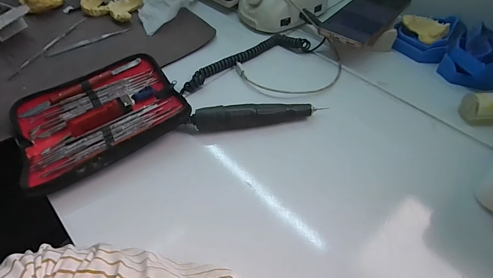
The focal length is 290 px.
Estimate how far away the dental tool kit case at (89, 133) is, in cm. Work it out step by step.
Edge pixels: (20, 186), (188, 102)
Actual span: about 23.8 cm
Apparent span = sqrt((188 - 20)^2 + (186 - 102)^2) = 188 px
Distance from the camera = focal length * actual span / apparent span = 290 * 23.8 / 188 = 36.7 cm
